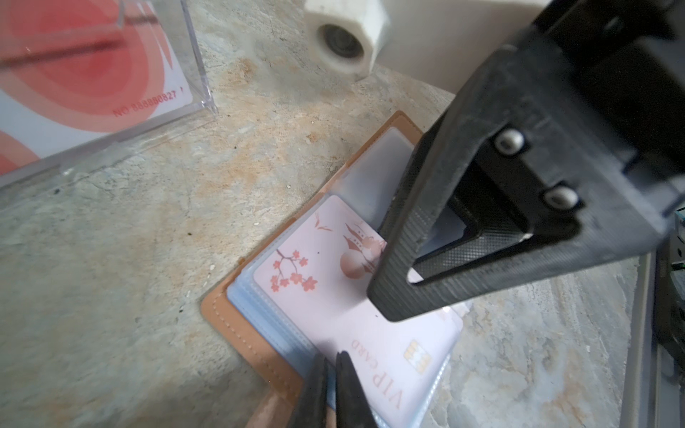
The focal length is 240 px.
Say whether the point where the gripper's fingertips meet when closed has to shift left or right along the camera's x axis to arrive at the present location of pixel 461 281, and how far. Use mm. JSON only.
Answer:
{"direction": "right", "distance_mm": 46}

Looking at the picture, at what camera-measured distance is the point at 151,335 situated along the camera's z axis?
0.279 ft

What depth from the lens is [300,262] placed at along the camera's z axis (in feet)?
0.353

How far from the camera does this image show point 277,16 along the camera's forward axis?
17.9 cm

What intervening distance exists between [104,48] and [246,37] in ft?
0.289

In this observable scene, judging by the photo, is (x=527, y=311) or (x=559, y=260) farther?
(x=527, y=311)

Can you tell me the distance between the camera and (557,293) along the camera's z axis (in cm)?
17.4

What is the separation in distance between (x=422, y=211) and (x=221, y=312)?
0.084m

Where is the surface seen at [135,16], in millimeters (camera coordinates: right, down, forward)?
(-78, -78, 95)

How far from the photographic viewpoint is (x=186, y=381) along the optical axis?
84 millimetres

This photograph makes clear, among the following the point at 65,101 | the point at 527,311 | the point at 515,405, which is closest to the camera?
the point at 65,101

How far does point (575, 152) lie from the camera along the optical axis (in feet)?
0.216

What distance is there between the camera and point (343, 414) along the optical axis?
64mm

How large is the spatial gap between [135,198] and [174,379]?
0.068 metres

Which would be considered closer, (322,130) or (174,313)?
(174,313)

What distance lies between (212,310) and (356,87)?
0.167 m

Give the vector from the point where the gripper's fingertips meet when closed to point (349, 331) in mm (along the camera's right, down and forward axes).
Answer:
(7, -8, 6)

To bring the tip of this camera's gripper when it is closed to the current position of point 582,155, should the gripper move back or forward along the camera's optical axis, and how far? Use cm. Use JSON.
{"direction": "back", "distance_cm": 3.0}

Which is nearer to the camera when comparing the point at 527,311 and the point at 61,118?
the point at 61,118

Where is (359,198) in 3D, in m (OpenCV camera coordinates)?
(0.015, -0.014, 0.136)

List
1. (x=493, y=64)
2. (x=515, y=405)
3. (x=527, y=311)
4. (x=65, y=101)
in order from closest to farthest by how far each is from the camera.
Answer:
1. (x=493, y=64)
2. (x=65, y=101)
3. (x=515, y=405)
4. (x=527, y=311)

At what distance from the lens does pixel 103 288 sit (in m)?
0.085

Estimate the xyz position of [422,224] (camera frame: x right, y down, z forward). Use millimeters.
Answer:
(32, 0, 84)

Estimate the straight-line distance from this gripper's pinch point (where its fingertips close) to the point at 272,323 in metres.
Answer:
0.028

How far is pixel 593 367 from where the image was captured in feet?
0.516

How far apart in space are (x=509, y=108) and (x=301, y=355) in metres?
0.106

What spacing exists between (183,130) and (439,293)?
132 millimetres
